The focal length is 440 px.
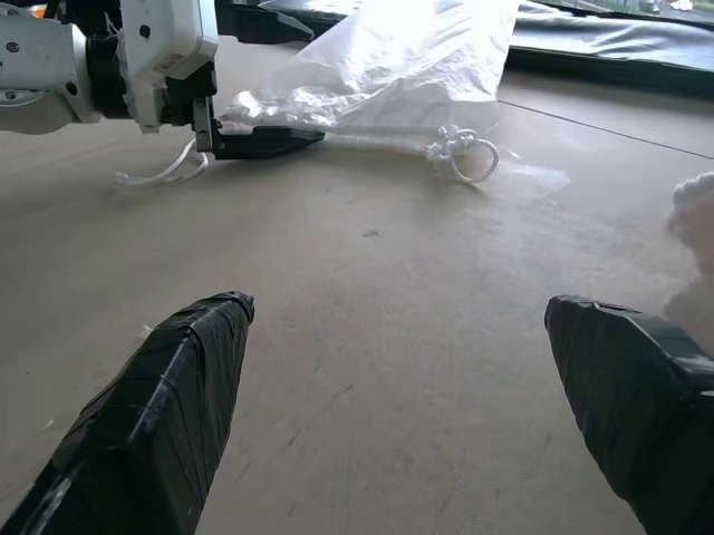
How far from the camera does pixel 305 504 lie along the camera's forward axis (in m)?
0.122

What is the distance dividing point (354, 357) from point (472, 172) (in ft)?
0.516

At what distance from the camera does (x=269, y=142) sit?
28.7cm

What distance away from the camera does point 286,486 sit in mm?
126

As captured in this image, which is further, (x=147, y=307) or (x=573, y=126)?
(x=573, y=126)

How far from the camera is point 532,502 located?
0.395ft

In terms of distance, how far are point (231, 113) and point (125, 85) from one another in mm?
71

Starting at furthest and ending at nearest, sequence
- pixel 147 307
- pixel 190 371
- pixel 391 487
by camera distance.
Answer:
pixel 147 307 > pixel 391 487 > pixel 190 371

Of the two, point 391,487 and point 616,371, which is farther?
point 391,487

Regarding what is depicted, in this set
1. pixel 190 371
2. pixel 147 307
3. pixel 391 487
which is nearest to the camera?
pixel 190 371

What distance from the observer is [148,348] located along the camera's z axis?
69 millimetres

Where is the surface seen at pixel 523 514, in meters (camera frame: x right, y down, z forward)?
(0.046, 0.067, 0.118)

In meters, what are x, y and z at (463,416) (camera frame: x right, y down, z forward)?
(0.036, 0.048, 0.143)

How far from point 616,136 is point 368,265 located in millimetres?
225

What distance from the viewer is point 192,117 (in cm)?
25.8

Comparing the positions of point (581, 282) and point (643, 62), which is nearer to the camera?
point (581, 282)

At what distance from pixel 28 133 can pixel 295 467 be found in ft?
0.795

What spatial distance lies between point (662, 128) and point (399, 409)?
0.310 metres

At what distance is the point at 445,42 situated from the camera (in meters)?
0.315

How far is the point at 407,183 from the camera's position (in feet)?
0.874

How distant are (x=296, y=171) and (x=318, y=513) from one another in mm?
209

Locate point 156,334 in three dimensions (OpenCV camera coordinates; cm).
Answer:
(-3.2, 1.1, 7.2)

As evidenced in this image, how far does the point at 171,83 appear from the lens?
23.5cm
